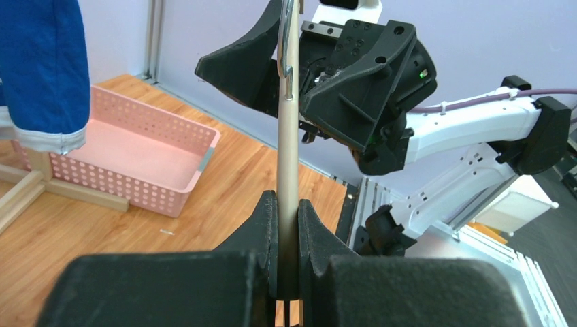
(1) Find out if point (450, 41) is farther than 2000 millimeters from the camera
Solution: no
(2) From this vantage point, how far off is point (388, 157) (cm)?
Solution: 34.8 centimeters
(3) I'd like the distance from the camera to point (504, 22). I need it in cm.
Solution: 58.8 centimeters
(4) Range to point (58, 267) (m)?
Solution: 0.414 meters
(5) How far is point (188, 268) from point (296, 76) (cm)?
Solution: 13.3 centimeters
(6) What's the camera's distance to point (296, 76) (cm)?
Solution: 15.3 centimeters
